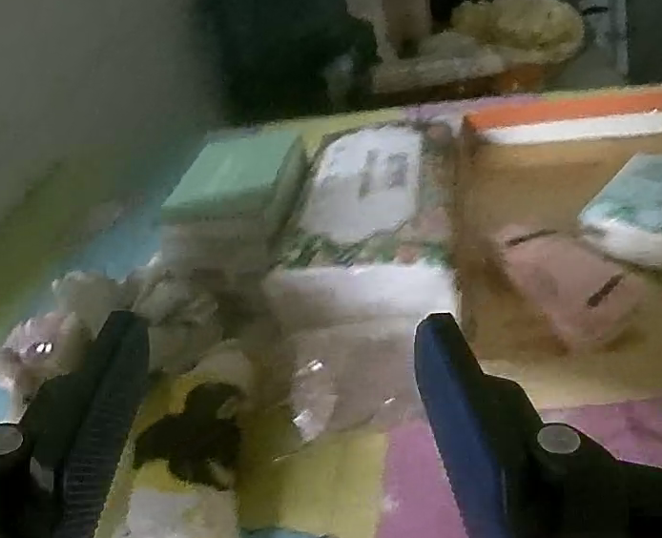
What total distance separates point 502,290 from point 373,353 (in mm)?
85

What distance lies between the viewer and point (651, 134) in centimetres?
35.9

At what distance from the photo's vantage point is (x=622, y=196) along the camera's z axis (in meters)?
0.274

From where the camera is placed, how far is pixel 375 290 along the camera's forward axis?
25.0 cm

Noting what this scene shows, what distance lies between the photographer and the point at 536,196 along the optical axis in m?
0.340

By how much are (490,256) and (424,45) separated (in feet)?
3.739

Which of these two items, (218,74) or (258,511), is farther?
(218,74)

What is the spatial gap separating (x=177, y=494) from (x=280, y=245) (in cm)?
12.2

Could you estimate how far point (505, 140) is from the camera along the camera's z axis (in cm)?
38.8

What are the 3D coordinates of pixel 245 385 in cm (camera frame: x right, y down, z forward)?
(-3.6, 5.1, 25.0)

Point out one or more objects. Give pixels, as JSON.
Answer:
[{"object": "clear crinkled plastic bag", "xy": [347, 378]}]

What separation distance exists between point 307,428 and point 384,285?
2.66 inches

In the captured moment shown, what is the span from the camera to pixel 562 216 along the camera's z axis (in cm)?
32.1

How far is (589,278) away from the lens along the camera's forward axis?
0.251 metres

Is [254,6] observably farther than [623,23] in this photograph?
No

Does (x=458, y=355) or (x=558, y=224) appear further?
(x=558, y=224)

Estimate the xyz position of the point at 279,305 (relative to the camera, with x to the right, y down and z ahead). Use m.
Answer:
(-0.023, 0.017, 0.266)

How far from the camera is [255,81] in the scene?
104.9 cm
